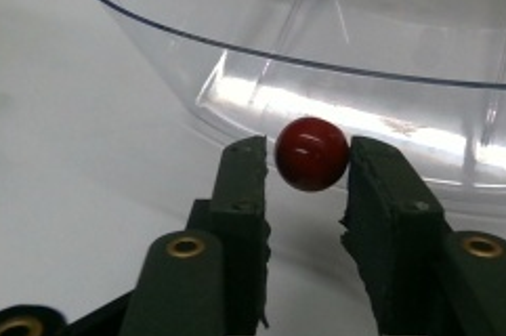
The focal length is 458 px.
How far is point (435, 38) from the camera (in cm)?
16.2
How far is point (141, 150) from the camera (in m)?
0.159
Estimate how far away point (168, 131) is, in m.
0.162
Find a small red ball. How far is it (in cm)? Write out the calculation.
Pixel: (312, 154)
Endpoints: (312, 118), (312, 192)
Apparent span = 192 - 118 = 74 px
Actual span ≈ 1.5 cm
Depth = focal length × actual span / apparent span = 458 × 1.5 / 74 = 9.3 cm
